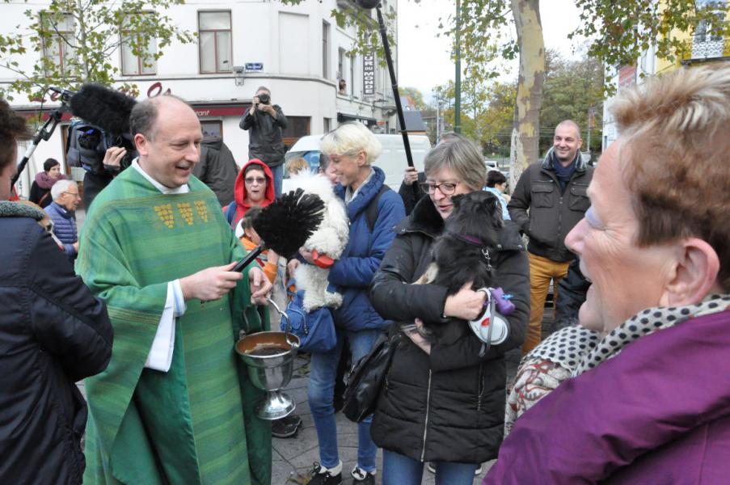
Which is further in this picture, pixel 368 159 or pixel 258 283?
pixel 368 159

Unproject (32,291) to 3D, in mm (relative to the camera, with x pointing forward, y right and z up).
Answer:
(1645, -962, -142)

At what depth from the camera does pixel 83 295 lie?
1.79m

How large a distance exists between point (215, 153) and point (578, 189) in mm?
3695

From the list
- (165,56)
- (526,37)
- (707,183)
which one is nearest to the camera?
(707,183)

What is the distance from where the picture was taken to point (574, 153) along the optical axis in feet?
16.6

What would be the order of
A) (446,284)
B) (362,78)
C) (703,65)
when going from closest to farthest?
(703,65)
(446,284)
(362,78)

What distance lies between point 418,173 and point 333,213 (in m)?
2.48

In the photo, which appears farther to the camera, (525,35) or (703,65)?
(525,35)

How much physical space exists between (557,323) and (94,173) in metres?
3.54

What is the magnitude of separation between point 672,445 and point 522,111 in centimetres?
694

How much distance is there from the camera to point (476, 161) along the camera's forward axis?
255 centimetres

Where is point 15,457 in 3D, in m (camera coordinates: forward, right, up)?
(1.67, -1.03, -0.63)

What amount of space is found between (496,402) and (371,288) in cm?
67

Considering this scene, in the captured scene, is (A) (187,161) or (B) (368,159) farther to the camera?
(B) (368,159)

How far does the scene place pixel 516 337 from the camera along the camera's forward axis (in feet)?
7.11

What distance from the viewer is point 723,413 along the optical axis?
2.39 feet

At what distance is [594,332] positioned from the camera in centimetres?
126

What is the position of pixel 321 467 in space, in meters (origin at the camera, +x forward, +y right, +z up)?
(3.37, -0.26, -1.34)

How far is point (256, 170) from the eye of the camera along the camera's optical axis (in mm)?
4676

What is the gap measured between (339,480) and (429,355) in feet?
5.23

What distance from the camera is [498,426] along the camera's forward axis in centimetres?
224

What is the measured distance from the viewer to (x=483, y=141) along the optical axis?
30672mm
